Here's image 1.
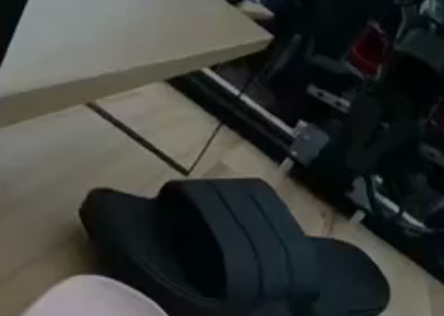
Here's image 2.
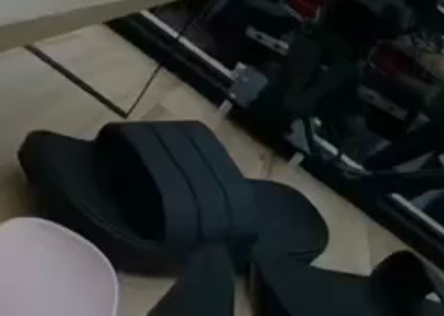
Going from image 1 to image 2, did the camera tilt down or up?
down

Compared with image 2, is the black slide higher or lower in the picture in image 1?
lower

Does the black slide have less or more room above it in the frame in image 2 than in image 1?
less

